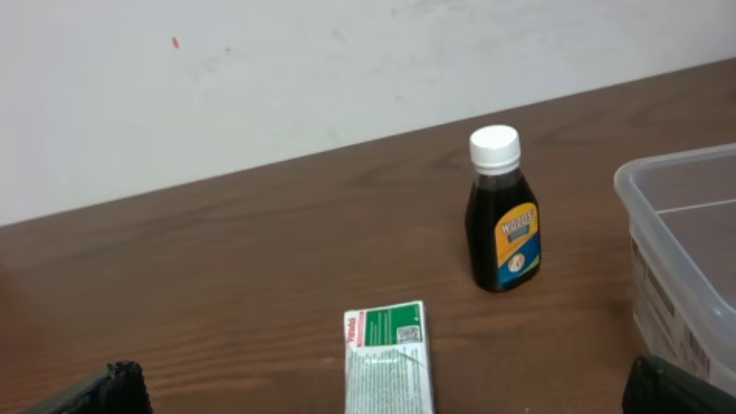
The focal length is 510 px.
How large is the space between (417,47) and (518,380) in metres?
0.397

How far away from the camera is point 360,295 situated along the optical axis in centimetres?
38.1

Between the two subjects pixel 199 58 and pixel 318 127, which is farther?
pixel 318 127

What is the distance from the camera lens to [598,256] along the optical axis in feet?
1.166

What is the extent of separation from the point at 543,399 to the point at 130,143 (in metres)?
0.545

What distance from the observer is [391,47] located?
0.565 meters

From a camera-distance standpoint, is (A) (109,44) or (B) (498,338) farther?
(A) (109,44)

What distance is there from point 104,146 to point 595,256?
1.837ft

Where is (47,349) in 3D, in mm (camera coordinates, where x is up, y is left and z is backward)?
(-117, 264, -414)

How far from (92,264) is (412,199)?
336mm

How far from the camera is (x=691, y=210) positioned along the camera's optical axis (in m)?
0.276

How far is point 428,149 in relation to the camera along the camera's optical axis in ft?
1.854

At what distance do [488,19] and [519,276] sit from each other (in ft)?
1.089

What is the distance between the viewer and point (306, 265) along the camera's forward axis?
0.429 meters

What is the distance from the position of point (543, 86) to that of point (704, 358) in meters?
0.453

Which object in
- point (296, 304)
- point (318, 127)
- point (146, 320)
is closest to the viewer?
point (296, 304)

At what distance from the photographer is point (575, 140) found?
50.6 cm

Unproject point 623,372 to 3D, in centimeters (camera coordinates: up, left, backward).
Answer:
(-9.1, -14.1, -27.3)

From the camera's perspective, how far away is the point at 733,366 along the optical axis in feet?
0.579

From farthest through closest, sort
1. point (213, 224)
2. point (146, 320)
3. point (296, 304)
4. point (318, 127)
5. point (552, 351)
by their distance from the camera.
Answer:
point (318, 127) → point (213, 224) → point (146, 320) → point (296, 304) → point (552, 351)

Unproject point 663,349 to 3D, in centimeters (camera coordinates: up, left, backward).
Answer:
(-7.3, -15.1, -25.2)

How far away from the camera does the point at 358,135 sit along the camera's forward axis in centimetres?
61.7

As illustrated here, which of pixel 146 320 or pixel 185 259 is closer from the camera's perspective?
pixel 146 320
